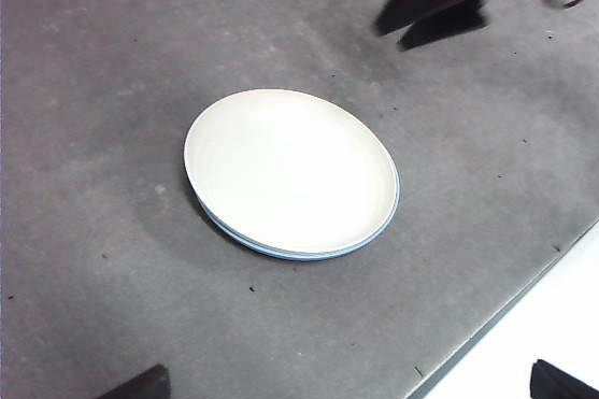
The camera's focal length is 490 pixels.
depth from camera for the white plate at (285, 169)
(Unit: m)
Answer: 0.490 m
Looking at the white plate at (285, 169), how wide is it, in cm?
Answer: 20.3 cm
